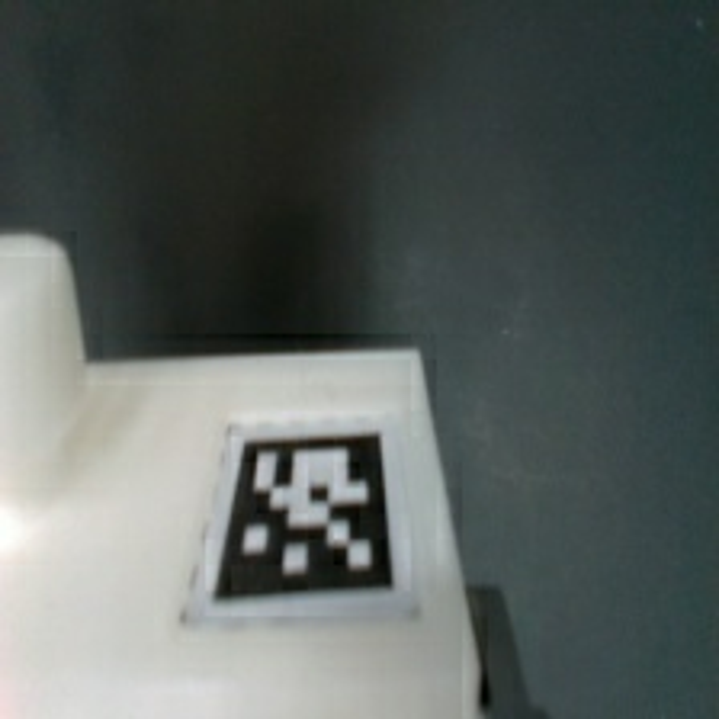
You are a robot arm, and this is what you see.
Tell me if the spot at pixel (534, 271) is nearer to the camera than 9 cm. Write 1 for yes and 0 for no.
0
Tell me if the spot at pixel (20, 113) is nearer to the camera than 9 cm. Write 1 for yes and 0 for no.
0
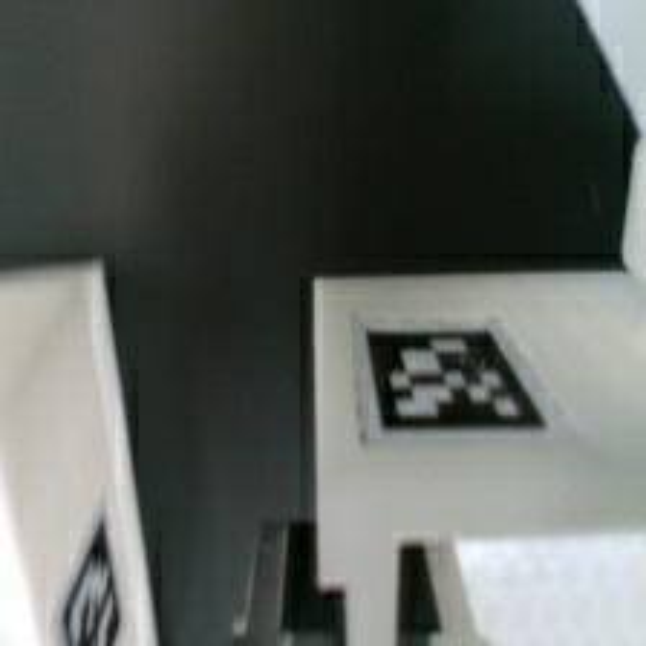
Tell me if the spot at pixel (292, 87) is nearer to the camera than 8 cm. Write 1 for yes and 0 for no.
0
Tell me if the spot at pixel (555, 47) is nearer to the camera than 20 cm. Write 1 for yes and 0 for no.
1
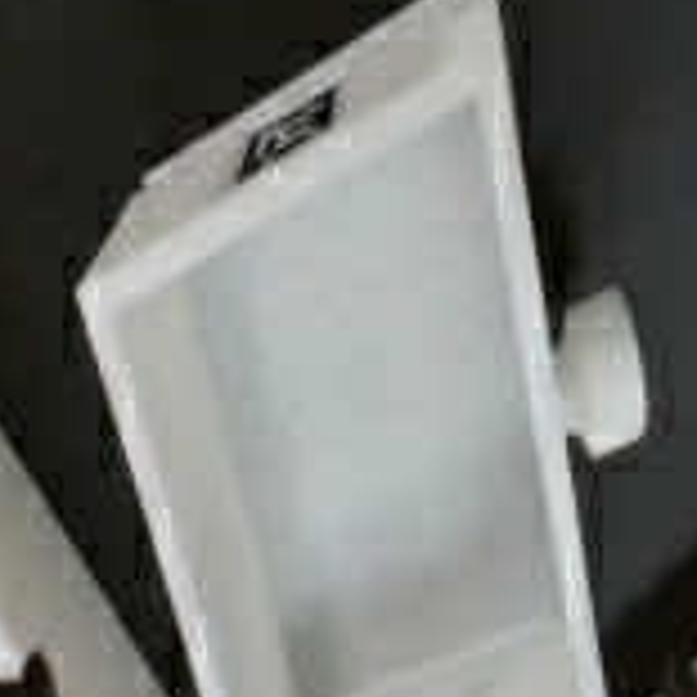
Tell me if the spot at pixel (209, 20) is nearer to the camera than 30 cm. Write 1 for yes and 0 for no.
1
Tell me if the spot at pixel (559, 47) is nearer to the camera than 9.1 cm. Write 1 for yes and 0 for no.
0
